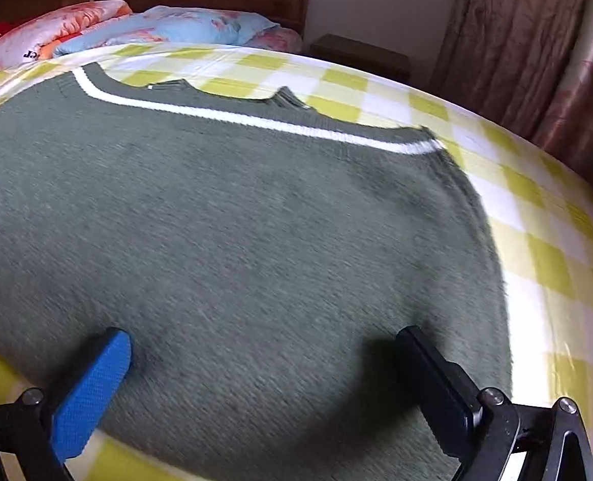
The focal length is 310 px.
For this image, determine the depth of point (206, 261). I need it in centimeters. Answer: The distance from the camera to point (206, 261) is 12.9 centimeters.
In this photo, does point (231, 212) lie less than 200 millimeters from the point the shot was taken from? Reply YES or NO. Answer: YES
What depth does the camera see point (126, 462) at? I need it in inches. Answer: Point (126, 462) is at a depth of 3.5 inches.
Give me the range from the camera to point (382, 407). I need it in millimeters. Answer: Relative to the camera, point (382, 407) sits at a depth of 102 millimeters.
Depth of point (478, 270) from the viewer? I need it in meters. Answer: The depth of point (478, 270) is 0.147 meters.
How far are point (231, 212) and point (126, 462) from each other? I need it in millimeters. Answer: The Euclidean distance from point (231, 212) to point (126, 462) measures 124 millimeters.
